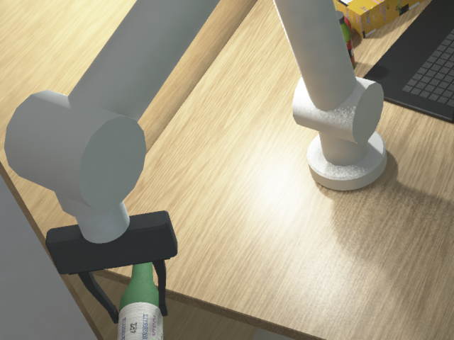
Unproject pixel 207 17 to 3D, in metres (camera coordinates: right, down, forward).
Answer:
(-0.024, -0.185, 1.048)

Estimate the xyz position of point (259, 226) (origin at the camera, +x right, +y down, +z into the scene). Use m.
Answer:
(0.058, 0.100, 1.531)

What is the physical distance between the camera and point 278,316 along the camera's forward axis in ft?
4.57

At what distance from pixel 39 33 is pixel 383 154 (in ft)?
2.06

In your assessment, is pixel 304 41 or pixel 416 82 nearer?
pixel 304 41

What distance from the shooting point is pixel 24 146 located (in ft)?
3.14

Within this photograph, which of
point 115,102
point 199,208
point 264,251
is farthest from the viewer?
point 199,208

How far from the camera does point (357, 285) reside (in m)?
1.40

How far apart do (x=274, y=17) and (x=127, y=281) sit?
0.74m

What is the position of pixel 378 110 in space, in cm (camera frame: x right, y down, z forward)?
(26.0, -10.2, 148.7)

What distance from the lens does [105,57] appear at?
3.237 ft

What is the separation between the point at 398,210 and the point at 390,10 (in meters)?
0.53

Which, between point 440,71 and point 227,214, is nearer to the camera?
point 227,214

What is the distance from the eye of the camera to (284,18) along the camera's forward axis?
128.4 cm

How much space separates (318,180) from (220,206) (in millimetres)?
186

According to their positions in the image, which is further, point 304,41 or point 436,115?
point 436,115

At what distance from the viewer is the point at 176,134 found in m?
1.74

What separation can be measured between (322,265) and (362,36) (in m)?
0.60

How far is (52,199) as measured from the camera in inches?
60.26

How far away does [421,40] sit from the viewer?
5.788 ft

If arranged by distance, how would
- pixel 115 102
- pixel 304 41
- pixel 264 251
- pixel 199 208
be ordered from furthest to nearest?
pixel 199 208 > pixel 264 251 > pixel 304 41 > pixel 115 102

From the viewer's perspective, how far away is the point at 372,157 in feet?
5.05

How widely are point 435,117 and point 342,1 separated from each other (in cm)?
36.4
